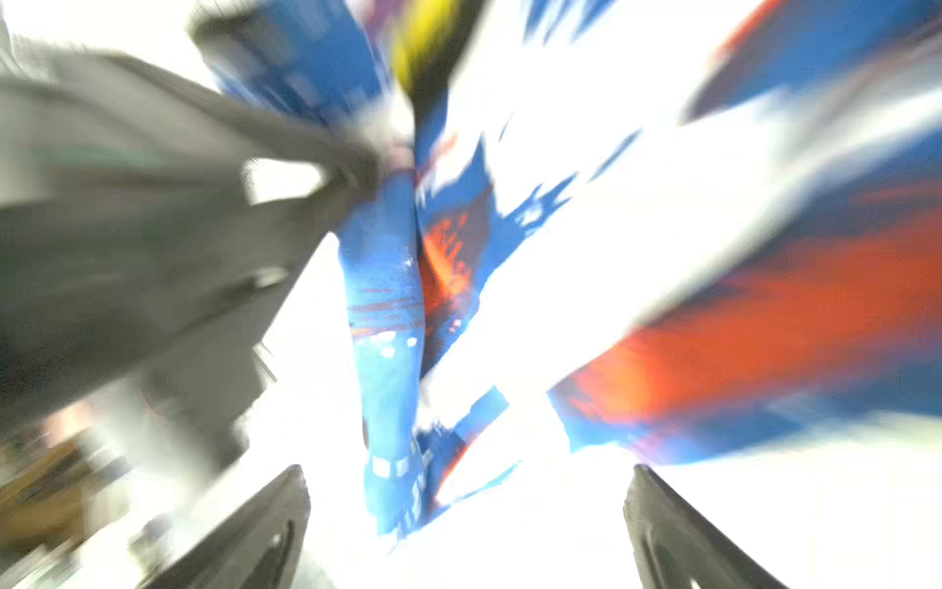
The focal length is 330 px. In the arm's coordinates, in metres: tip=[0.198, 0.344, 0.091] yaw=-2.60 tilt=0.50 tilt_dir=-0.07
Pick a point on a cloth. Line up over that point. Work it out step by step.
Cloth: pixel (388, 305)
Where the gripper would land: (527, 384)
Gap right in the picture: about -0.056 m
Gap up in the picture: about 0.036 m
Picture right, in the arm's axes = (cos(yaw), sin(yaw)) = (cos(-2.60), sin(-2.60)) = (-0.857, -0.516)
Picture up, in the arm's axes = (-sin(yaw), cos(yaw)) = (0.516, -0.857)
Move = gap right * picture right + gap up * picture up = -0.056 * (-0.857, -0.516) + 0.036 * (0.516, -0.857) = (0.067, -0.002) m
New position = tip + move = (0.198, 0.344) + (0.067, -0.002) = (0.265, 0.342) m
Length of the move = sqrt(0.067^2 + (-0.002)^2) = 0.067 m
Lined up before moving (within 0.02 m)? 0.067 >= 0.02, so no
